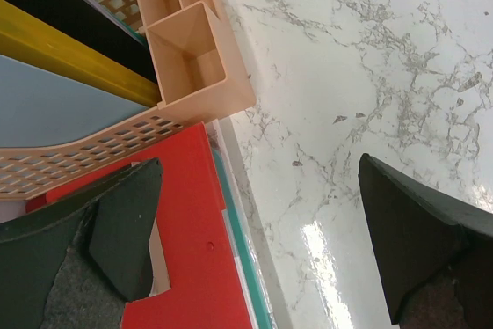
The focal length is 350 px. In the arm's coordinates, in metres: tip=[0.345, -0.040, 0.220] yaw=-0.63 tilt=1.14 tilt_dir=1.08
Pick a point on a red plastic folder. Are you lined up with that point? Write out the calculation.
Red plastic folder: pixel (203, 302)
Where the gripper would land if it went straight down: (320, 189)
Gap right in the image ≈ -0.104 m
Gap up in the image ≈ -0.100 m
Image right, in the arm's axes = (cos(yaw), sin(yaw)) = (cos(-0.63), sin(-0.63)) = (0.808, -0.589)
Image up, in the arm's axes = (-sin(yaw), cos(yaw)) = (0.589, 0.808)
Move = gap right × image right + gap up × image up = -0.104 × (0.808, -0.589) + (-0.100) × (0.589, 0.808) = (-0.143, -0.020) m
Goal = tip + move = (0.345, -0.040) + (-0.143, -0.020) = (0.202, -0.060) m
Distance to move = √((-0.143)² + (-0.020)²) = 0.144 m
Lined up (within 0.02 m)? 0.144 ≥ 0.02, so no
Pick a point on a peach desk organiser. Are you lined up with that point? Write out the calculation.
Peach desk organiser: pixel (185, 37)
Where the gripper would land if it went straight down: (320, 189)
Gap right in the image ≈ -0.125 m
Gap up in the image ≈ 0.155 m
Image right, in the arm's axes = (cos(yaw), sin(yaw)) = (cos(-0.63), sin(-0.63)) = (0.808, -0.589)
Image up, in the arm's axes = (-sin(yaw), cos(yaw)) = (0.589, 0.808)
Move = gap right × image right + gap up × image up = -0.125 × (0.808, -0.589) + 0.155 × (0.589, 0.808) = (-0.010, 0.199) m
Goal = tip + move = (0.345, -0.040) + (-0.010, 0.199) = (0.335, 0.159) m
Distance to move = √((-0.010)² + 0.199²) = 0.199 m
Lined up (within 0.02 m)? 0.199 ≥ 0.02, so no
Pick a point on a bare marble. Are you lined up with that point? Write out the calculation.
Bare marble: pixel (385, 24)
Where the gripper would land if it went straight down: (320, 189)
Gap right in the image ≈ 0.075 m
Gap up in the image ≈ 0.166 m
Image right, in the arm's axes = (cos(yaw), sin(yaw)) = (cos(-0.63), sin(-0.63)) = (0.808, -0.589)
Image up, in the arm's axes = (-sin(yaw), cos(yaw)) = (0.589, 0.808)
Move = gap right × image right + gap up × image up = 0.075 × (0.808, -0.589) + 0.166 × (0.589, 0.808) = (0.158, 0.090) m
Goal = tip + move = (0.345, -0.040) + (0.158, 0.090) = (0.503, 0.050) m
Distance to move = √(0.158² + 0.090²) = 0.182 m
Lined up (within 0.02 m)? 0.182 ≥ 0.02, so no
